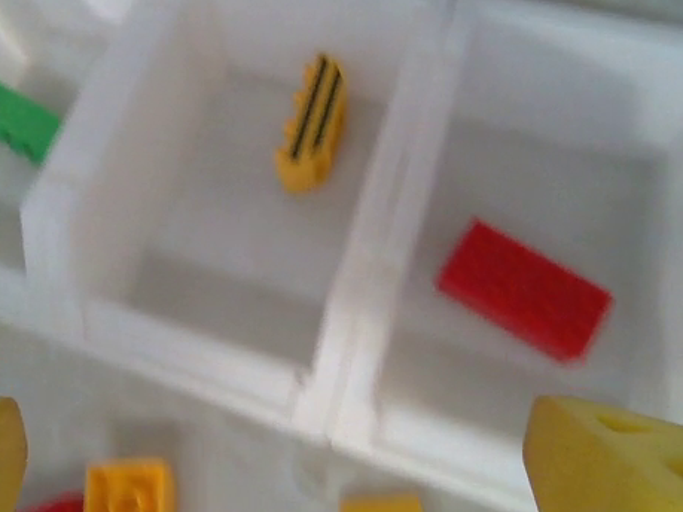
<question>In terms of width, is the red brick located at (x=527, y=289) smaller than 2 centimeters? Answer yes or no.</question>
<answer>no</answer>
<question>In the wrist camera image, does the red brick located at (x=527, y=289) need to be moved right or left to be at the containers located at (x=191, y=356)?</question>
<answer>left</answer>
